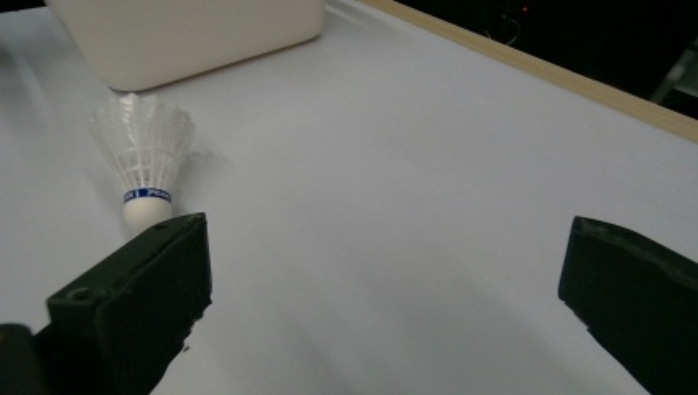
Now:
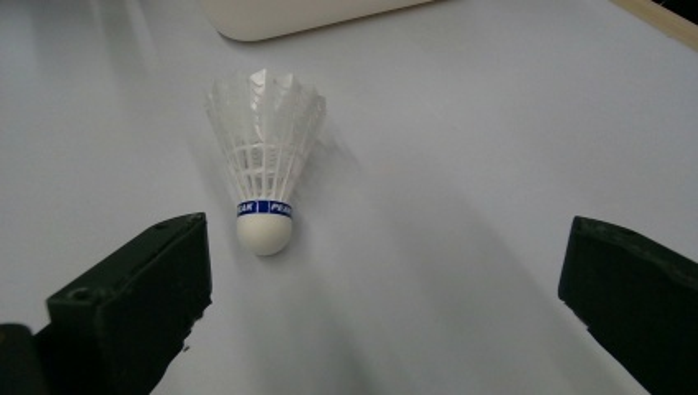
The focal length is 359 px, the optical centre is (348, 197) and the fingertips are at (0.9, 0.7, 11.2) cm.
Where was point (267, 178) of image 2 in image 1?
[144, 172]
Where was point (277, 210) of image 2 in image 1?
[154, 194]
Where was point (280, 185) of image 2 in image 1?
[156, 176]
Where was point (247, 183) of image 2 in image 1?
[128, 178]
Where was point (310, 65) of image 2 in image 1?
[189, 101]
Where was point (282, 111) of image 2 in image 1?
[150, 122]
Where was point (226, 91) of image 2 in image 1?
[102, 113]
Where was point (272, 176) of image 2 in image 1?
[148, 171]
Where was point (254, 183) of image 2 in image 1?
[133, 177]
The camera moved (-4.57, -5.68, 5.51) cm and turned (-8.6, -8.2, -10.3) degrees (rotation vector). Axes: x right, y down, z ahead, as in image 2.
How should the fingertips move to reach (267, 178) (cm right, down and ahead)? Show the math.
Match in image 1: (144, 172)
Lens distortion: small
With the camera's turn undone = (144, 172) rotated by (8.6, 8.2, 10.3) degrees = (214, 90)
Shift in y = 90 - 178 = -88 px
Pixels from centre = 90 - 197 = -107 px
Depth = (focal length · move down - pixels from centre · move ahead) / shift = (359 · (-5.68) - (-107) · 5.51) / (-88) = (-2039.12 - (-589.57)) / (-88) = -1449.55 / (-88) = 16.5 cm
Right of the camera = (x - centre x) · depth / focal length = (267 - 348) · 16.5 / 359 = -3.7 cm
Down from the camera = (y - centre y) · depth / focal length = (178 - 197) · 16.5 / 359 = -0.9 cm
From the fingertips = (right, down, depth) - fingertips = (-3.7, -0.9, 16.5) - (0.9, 0.7, 11.2) = (-4.6, -1.6, 5.3) cm
Between the fingers? no
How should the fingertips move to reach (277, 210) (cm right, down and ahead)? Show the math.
Match in image 1: (154, 194)
Lens distortion: small
With the camera's turn undone = (154, 194) rotated by (8.6, 8.2, 10.3) degrees = (221, 113)
Shift in y = 113 - 210 = -97 px
Pixels from centre = 113 - 197 = -84 px
Depth = (focal length · move down - pixels from centre · move ahead) / shift = (359 · (-5.68) - (-84) · 5.51) / (-97) = (-2039.12 - (-462.84)) / (-97) = -1576.28 / (-97) = 16.3 cm
Right of the camera = (x - centre x) · depth / focal length = (277 - 348) · 16.3 / 359 = -3.2 cm
Down from the camera = (y - centre y) · depth / focal length = (210 - 197) · 16.3 / 359 = 0.6 cm
From the fingertips = (right, down, depth) - fingertips = (-3.2, 0.6, 16.3) - (0.9, 0.7, 11.2) = (-4.1, -0.1, 5.1) cm
Between the fingers? no
